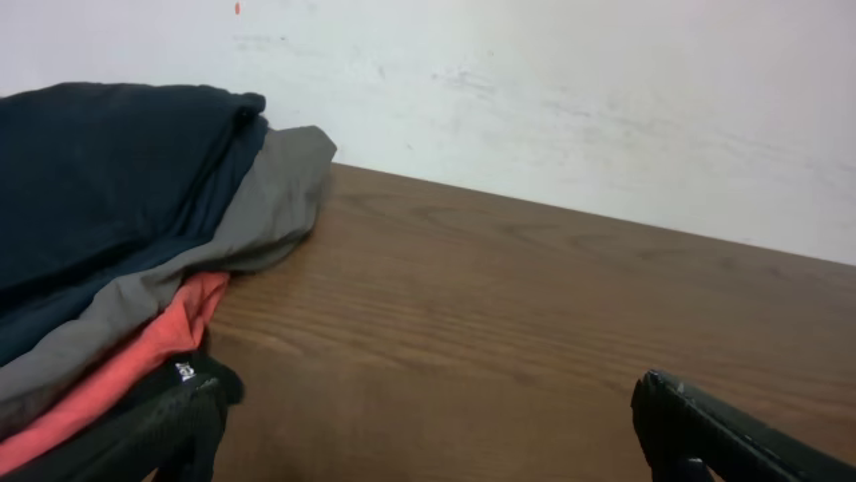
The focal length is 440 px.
Should the TCP slide left or right to align with the fabric at (170, 336)?
Left
Should the TCP slide left or right to align with the cloth at (129, 155)?
Left
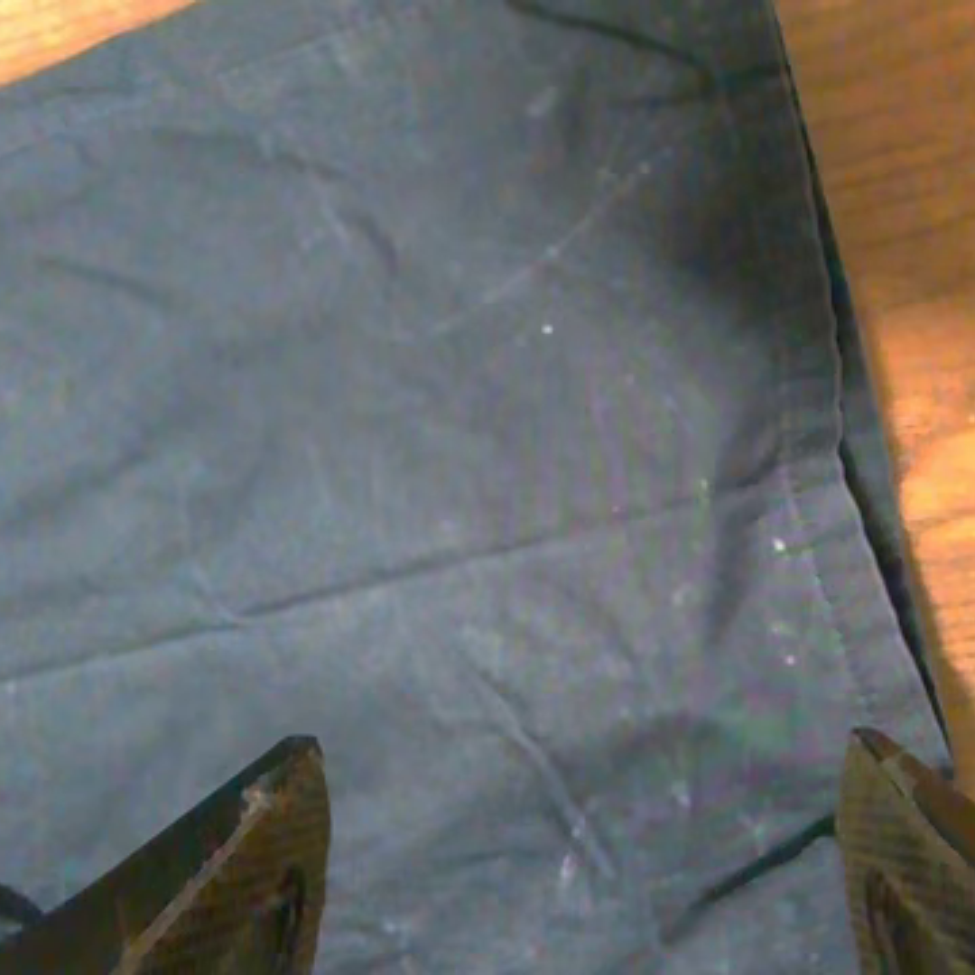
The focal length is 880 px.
Should the TCP slide left or right to align with the fabric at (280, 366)?
Left
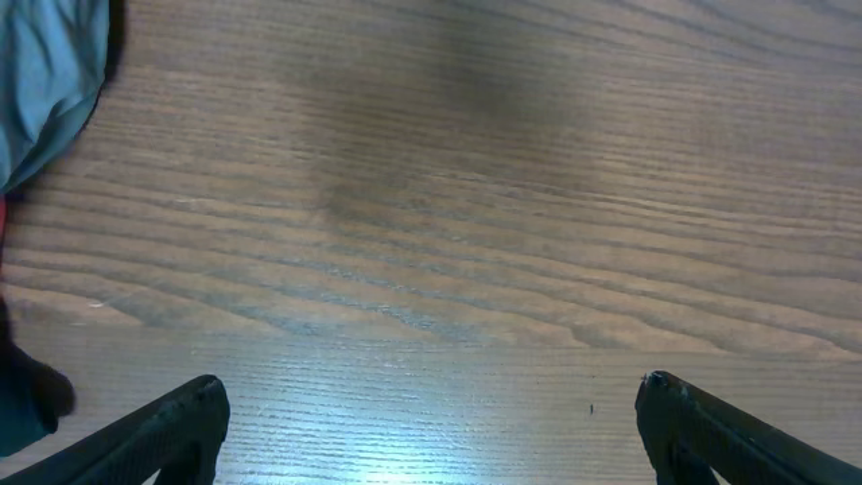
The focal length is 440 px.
Should the TCP slide left or right to align with the fabric at (51, 28)?
Left
